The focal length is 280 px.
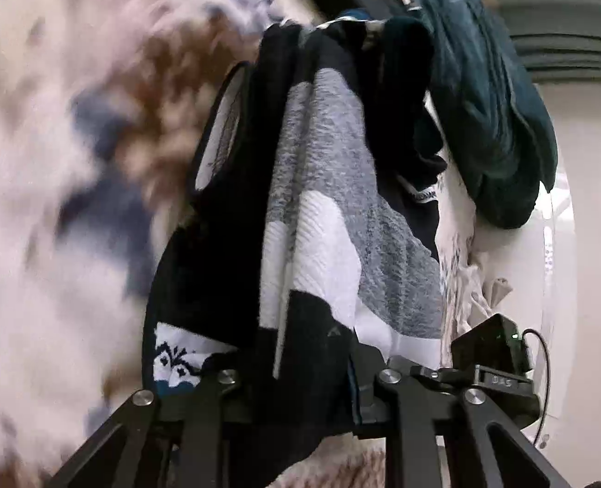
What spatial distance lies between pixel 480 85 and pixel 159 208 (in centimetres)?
67.3

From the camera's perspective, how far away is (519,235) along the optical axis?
0.85 metres

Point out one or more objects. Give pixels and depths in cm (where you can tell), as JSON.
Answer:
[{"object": "dark teal garment", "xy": [488, 109], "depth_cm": 47.3}, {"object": "patterned bed cover", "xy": [54, 174]}, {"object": "striped sock", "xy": [317, 221], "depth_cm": 8.1}]

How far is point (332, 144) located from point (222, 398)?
85 millimetres

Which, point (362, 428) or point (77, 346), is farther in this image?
point (77, 346)

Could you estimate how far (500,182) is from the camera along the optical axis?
729 mm

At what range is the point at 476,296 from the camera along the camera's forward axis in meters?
0.68

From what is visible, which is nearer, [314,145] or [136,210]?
[314,145]

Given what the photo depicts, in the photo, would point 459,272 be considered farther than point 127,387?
Yes

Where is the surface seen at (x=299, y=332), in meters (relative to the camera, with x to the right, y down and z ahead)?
(0.000, 0.024, 0.073)

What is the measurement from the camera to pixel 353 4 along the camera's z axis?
0.758ft

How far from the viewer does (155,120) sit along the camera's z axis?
12.6cm

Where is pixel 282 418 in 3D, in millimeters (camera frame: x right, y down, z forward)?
(-5, 48, 67)

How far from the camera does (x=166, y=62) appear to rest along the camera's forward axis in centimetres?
12.4

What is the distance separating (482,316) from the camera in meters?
0.67

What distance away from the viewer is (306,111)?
0.10m

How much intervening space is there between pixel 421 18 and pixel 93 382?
751 millimetres
